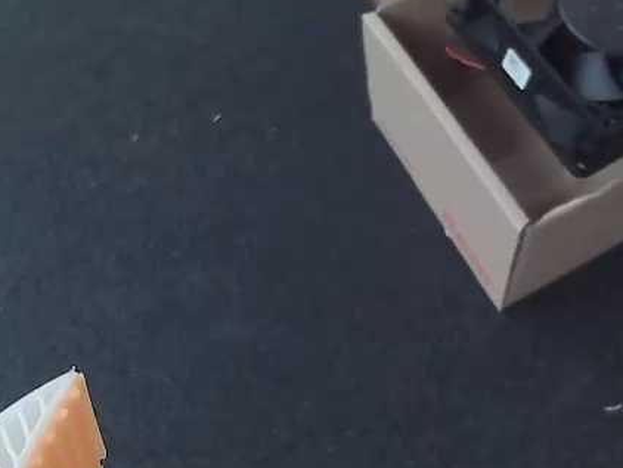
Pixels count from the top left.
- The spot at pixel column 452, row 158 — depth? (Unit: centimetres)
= 33.4
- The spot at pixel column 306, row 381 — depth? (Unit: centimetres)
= 37.6
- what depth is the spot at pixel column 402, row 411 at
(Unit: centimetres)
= 36.5
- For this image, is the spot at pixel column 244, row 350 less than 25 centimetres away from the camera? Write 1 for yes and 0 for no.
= 0
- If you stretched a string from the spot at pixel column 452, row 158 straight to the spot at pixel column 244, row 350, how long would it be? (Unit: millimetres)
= 136
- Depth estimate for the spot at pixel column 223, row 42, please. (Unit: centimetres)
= 47.2
